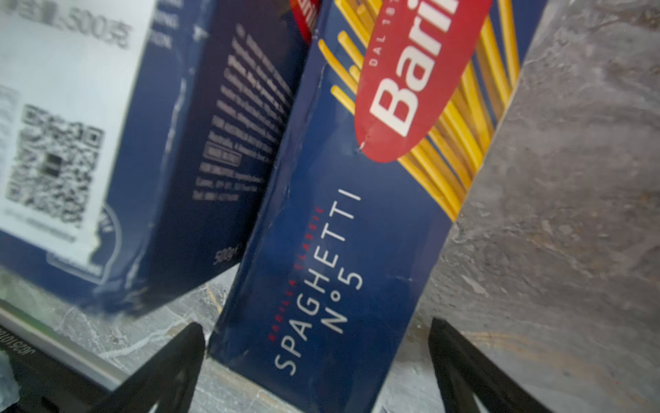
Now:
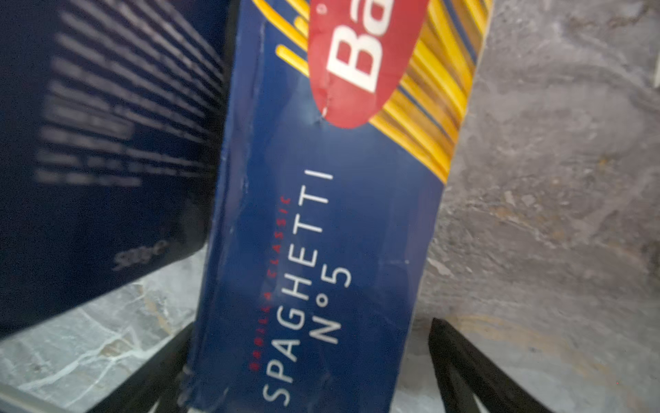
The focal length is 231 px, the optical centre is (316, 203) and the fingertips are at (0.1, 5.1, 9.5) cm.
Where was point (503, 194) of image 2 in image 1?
[541, 222]
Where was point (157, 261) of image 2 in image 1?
[234, 259]
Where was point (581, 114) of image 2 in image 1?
[622, 152]
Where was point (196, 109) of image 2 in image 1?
[275, 139]
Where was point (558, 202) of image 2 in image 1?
[597, 233]
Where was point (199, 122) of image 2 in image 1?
[274, 148]
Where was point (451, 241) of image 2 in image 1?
[487, 263]
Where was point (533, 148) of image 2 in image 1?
[572, 182]
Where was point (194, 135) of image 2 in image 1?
[270, 158]
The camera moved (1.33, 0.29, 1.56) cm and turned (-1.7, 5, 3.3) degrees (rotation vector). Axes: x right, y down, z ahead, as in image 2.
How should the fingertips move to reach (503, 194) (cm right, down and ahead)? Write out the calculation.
In image 1: (541, 222)
Lens distortion: small
Without the rotation = (541, 222) rotated by (1.7, -5, -3.3) degrees = (505, 203)
Shift in y = 203 - 194 = 9 px, too small to triangulate
Depth by eye ≈ 9.3 cm
Right of the camera = (x - centre x) × depth / focal length = (503 - 316) × 9.3 / 231 = 7.5 cm
Down from the camera = (y - centre y) × depth / focal length = (194 - 203) × 9.3 / 231 = -0.4 cm
From the fingertips = (right, down, depth) - fingertips = (7.5, -0.4, 9.3) - (0.1, 5.1, 9.5) = (7.4, -5.5, -0.2) cm
Between the fingers? no
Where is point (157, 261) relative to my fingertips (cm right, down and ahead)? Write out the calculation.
In image 1: (234, 259)
Lens distortion: small
Without the rotation = (234, 259) rotated by (1.7, -5, -3.3) degrees = (215, 259)
Shift in x = 215 - 157 = 58 px
Pixels from centre = 215 - 316 = -101 px
Depth = (focal length × move right - pixels from centre × move ahead) / shift = (231 × 1.33 - (-101) × 1.56) / 58 = (307.23 - (-157.56)) / 58 = 464.79 / 58 = 8.0 cm
Right of the camera = (x - centre x) × depth / focal length = (157 - 316) × 8.0 / 231 = -5.5 cm
Down from the camera = (y - centre y) × depth / focal length = (261 - 203) × 8.0 / 231 = 2.0 cm
From the fingertips = (right, down, depth) - fingertips = (-5.5, 2.0, 8.0) - (0.1, 5.1, 9.5) = (-5.6, -3.1, -1.5) cm
Between the fingers? no
